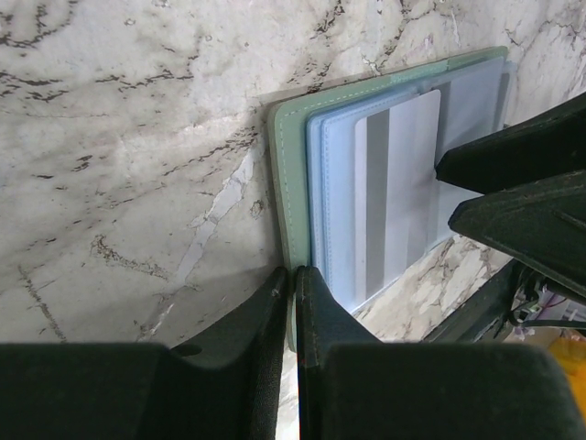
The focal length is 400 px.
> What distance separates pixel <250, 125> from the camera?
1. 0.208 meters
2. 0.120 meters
2. 0.120 meters
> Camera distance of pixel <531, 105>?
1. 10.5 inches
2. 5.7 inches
1. 10.5 inches
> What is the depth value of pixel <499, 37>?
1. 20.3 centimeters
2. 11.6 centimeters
1. 20.3 centimeters
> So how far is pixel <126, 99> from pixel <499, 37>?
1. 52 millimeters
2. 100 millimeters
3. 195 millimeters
3. 195 millimeters
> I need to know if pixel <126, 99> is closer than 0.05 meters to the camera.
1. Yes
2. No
2. No
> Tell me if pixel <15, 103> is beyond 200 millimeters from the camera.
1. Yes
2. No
2. No
